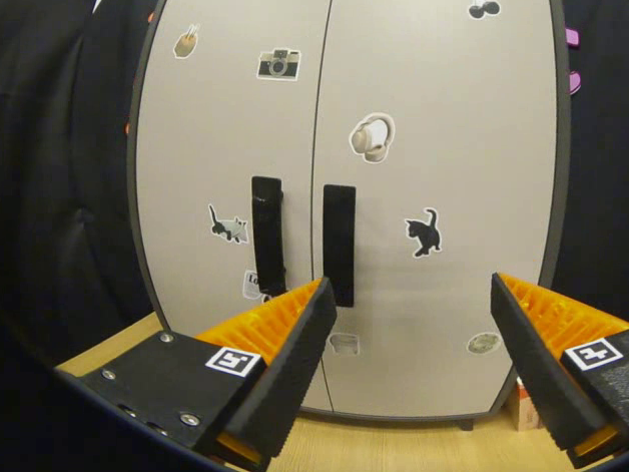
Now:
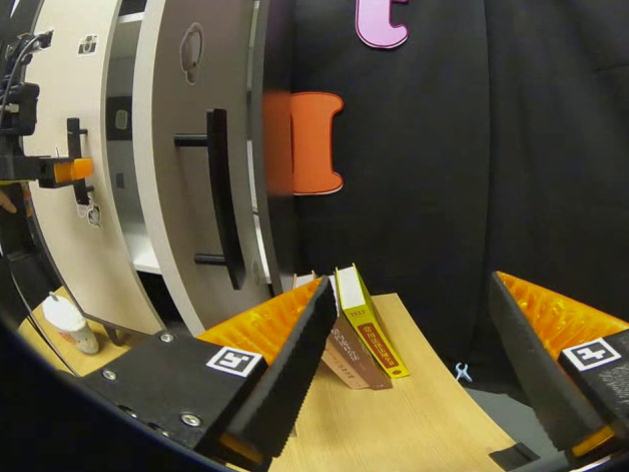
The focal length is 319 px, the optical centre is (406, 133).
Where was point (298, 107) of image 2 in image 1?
hidden
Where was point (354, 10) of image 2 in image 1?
hidden
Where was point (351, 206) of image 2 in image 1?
hidden
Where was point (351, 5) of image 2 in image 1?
hidden
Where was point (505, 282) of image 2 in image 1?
on the gripper
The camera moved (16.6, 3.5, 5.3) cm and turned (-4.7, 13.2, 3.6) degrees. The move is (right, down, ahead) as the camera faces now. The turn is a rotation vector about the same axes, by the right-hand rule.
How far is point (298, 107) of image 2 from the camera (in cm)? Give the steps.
Match in image 1: hidden, so can't triangulate
Estimated depth ≈ 71.5 cm
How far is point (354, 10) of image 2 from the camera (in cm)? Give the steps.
Match in image 1: hidden, so can't triangulate
Estimated depth ≈ 76.4 cm
